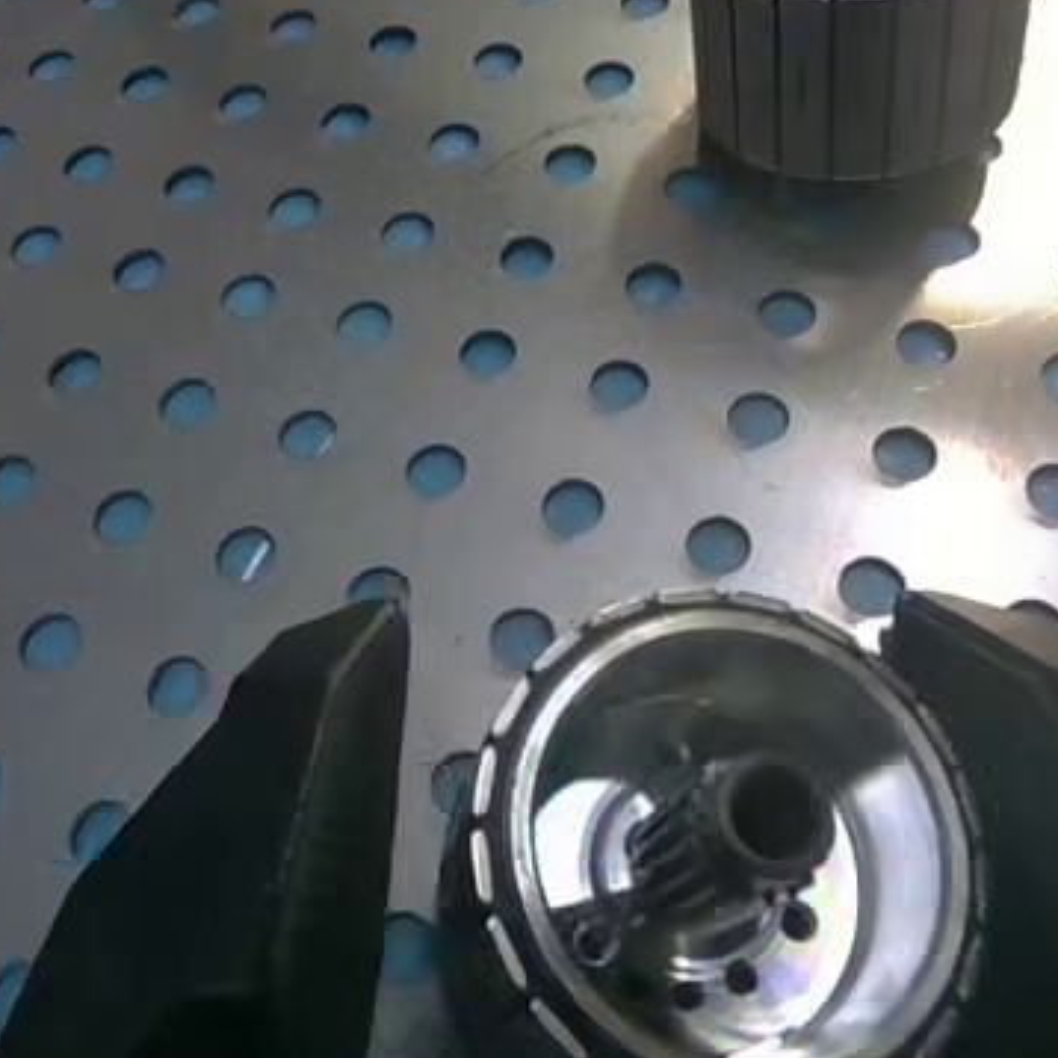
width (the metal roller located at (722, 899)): 4 cm
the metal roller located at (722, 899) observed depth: 8 cm
